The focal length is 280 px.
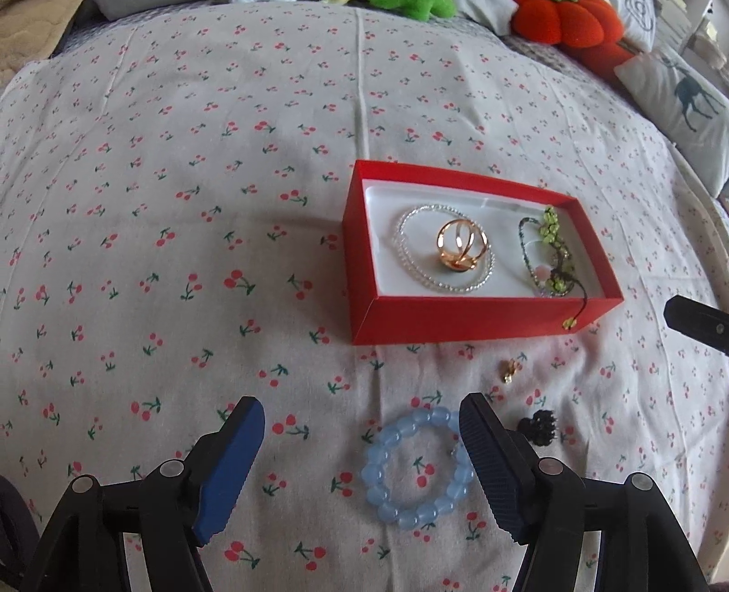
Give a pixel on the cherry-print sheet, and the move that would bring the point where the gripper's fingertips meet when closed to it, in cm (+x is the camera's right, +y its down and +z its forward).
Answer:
(182, 182), offset (-13.8, -12.9, 8.4)

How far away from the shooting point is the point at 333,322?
19.4cm

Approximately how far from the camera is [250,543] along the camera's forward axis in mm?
131

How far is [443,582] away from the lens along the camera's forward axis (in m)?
0.132

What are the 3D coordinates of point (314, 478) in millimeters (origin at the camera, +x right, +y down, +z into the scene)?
(-26, 89, 155)

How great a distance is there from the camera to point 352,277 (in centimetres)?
19.0

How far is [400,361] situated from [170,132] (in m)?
0.276

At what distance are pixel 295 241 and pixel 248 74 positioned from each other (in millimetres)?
235

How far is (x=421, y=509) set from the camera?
155 millimetres

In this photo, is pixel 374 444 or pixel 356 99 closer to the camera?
pixel 374 444

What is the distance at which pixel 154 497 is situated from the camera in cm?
6.1

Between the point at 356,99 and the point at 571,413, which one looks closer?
the point at 571,413

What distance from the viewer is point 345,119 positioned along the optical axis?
272 mm

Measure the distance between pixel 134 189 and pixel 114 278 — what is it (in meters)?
0.083

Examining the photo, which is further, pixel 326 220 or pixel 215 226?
pixel 326 220

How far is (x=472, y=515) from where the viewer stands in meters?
0.158

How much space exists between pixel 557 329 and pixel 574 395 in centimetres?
5.2

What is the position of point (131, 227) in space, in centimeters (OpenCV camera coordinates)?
(-16.6, -5.6, 19.0)
